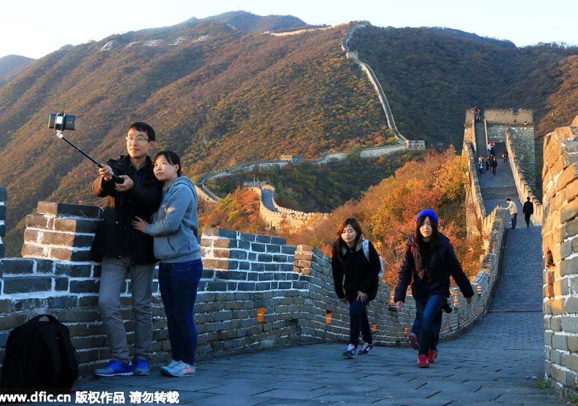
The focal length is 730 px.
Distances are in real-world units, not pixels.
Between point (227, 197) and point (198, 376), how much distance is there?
143 feet

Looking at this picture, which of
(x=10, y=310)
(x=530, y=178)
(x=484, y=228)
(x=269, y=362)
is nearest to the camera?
(x=10, y=310)

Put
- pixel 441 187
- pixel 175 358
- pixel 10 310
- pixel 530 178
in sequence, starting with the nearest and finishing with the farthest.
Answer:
pixel 10 310 → pixel 175 358 → pixel 441 187 → pixel 530 178

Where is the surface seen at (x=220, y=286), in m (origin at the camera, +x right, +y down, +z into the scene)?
(-0.63, 0.77, 6.74)

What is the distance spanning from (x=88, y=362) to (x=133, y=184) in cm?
127

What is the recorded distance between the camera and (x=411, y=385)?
5203 millimetres

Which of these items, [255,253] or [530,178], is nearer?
[255,253]

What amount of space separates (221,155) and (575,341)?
212 ft

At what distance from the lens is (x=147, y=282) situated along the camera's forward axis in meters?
5.29

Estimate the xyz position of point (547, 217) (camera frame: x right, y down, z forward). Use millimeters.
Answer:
(1905, 104, 5352)

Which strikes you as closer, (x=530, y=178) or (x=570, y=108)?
(x=530, y=178)

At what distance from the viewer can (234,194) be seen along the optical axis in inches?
1932

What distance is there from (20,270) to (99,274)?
0.80 metres

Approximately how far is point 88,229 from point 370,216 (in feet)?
101

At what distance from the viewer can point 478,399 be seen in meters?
4.50

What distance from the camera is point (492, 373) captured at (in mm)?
6219

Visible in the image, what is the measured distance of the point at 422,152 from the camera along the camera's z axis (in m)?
62.0

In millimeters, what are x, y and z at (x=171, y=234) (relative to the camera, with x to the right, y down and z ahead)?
(-837, 223, 5156)

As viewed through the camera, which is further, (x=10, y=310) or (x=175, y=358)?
(x=175, y=358)

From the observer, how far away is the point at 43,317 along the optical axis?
4.67 meters

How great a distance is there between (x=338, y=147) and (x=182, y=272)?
197ft

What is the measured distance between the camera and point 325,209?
49.9 m

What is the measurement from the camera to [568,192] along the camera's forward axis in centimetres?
452
